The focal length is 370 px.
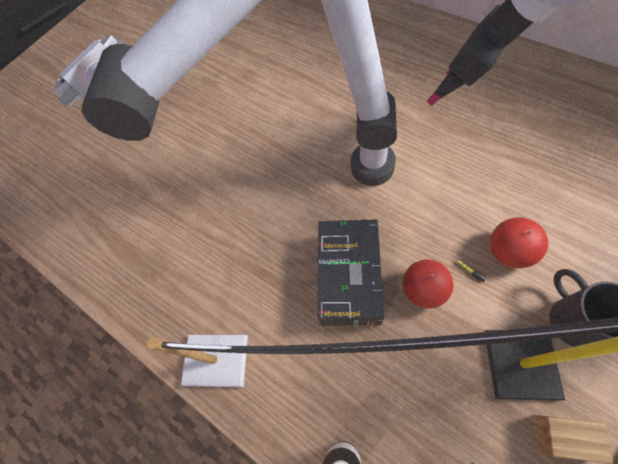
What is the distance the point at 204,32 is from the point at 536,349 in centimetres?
59.4

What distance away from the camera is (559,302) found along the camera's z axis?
22.15 inches

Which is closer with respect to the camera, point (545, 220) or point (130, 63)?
point (130, 63)

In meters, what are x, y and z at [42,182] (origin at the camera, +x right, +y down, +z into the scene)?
(-0.565, -0.104, 0.793)

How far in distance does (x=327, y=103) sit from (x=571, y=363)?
0.632 meters

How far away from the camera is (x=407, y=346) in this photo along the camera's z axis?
39.4 cm

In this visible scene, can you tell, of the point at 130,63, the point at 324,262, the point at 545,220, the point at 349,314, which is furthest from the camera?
the point at 545,220

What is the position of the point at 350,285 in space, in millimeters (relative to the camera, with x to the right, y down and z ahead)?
(62, 81, 565)

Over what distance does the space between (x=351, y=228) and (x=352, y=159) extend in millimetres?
156

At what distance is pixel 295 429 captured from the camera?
552mm

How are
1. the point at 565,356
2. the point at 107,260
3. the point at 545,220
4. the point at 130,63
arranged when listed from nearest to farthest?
the point at 130,63, the point at 565,356, the point at 545,220, the point at 107,260

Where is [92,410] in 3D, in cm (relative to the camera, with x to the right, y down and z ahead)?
(-70.4, 57.8, 121.3)

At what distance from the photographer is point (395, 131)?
1.853ft

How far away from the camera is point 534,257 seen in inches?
21.91

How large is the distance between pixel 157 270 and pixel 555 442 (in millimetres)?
654

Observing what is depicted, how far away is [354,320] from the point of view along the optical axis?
1.844ft

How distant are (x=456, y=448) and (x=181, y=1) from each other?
63.0 centimetres

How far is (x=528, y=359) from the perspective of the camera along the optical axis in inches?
20.32

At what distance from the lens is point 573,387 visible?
0.535 meters

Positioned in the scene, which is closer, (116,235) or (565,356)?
(565,356)

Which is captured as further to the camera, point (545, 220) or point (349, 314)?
point (545, 220)

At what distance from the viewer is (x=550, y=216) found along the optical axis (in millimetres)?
641

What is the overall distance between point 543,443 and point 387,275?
304 millimetres
